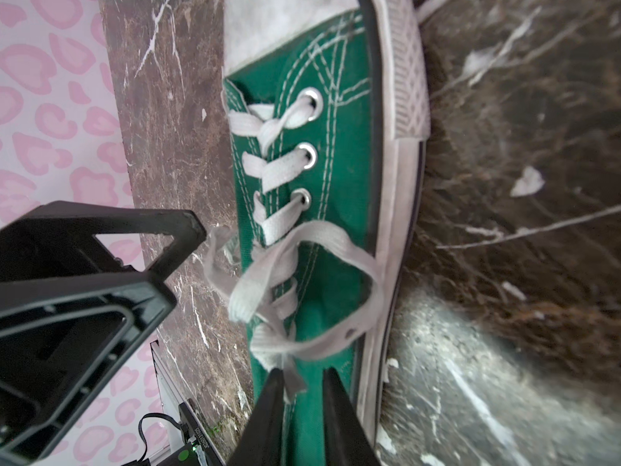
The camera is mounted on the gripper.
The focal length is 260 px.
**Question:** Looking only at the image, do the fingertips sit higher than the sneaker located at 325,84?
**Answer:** No.

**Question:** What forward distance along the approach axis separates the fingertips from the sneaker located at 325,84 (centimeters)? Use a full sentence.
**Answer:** The sneaker located at 325,84 lies ahead of the gripper tips, along the gripper axis, by 3.8 centimeters.

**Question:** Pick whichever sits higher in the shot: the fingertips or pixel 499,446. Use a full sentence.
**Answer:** The fingertips are higher in the shot.

